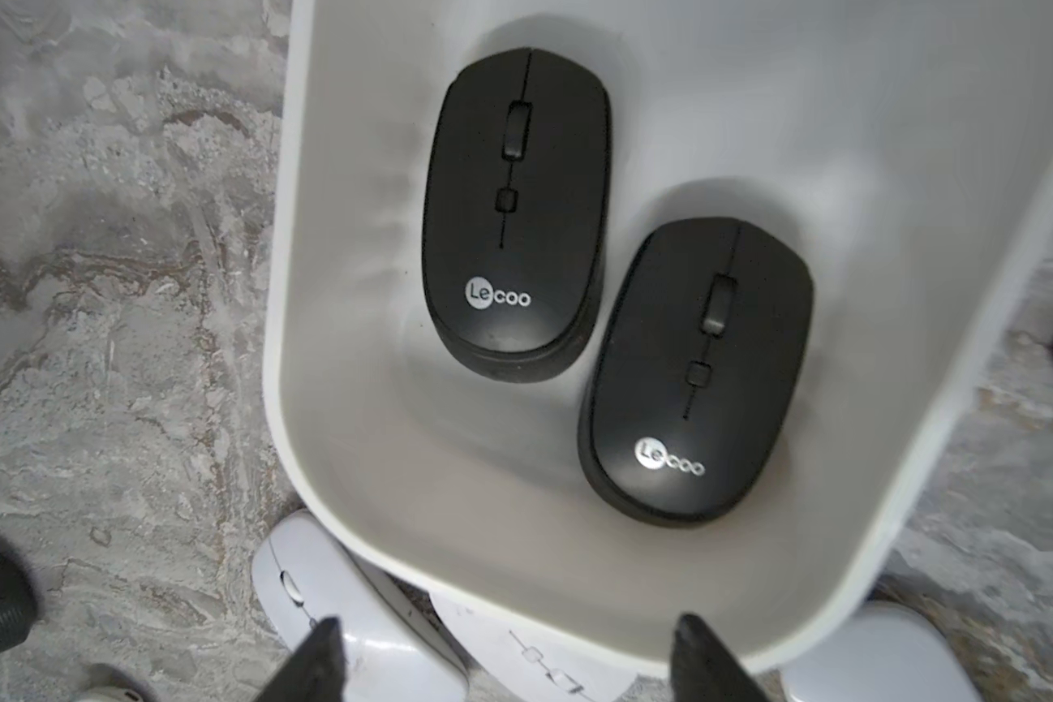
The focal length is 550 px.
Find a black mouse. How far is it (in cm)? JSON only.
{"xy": [523, 135], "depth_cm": 16.3}
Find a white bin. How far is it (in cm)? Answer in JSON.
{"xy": [864, 40], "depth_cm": 16.0}
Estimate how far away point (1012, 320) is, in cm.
16.7
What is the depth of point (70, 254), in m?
0.245
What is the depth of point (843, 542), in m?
0.140
